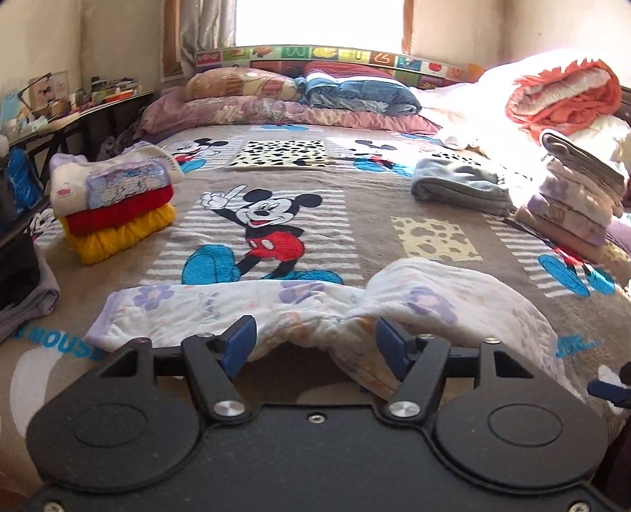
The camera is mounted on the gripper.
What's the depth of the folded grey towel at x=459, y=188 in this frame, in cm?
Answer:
Estimated at 54.4 cm.
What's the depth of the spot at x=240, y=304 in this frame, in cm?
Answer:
Estimated at 28.9 cm.
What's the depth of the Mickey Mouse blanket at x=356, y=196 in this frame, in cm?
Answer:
Estimated at 57.6 cm.
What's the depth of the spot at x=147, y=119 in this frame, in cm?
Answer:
Estimated at 117.9 cm.
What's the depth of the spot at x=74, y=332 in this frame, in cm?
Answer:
Estimated at 25.8 cm.
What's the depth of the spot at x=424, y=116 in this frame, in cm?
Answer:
Estimated at 121.0 cm.
